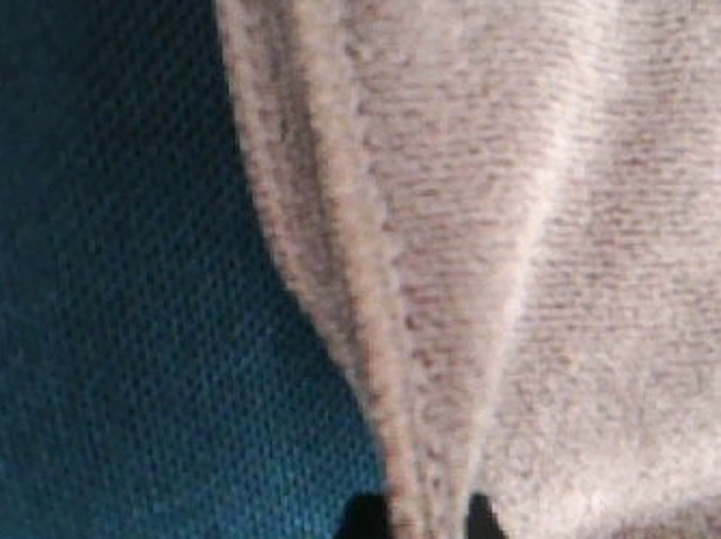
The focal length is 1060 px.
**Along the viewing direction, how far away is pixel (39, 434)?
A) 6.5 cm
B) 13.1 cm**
B

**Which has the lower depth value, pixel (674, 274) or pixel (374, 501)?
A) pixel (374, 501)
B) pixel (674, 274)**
A

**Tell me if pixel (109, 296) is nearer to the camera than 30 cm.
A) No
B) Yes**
B

